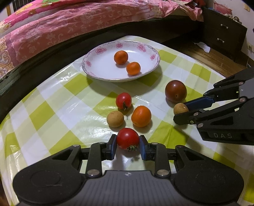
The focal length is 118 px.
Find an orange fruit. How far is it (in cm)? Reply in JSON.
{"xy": [141, 116], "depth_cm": 17.2}
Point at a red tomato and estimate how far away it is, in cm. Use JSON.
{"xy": [128, 138], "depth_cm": 13.7}
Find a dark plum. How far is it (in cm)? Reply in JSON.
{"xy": [175, 91], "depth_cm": 18.9}
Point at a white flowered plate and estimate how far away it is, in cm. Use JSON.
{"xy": [101, 69], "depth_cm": 26.4}
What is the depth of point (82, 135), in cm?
17.8
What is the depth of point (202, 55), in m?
0.87
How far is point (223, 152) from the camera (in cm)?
14.4
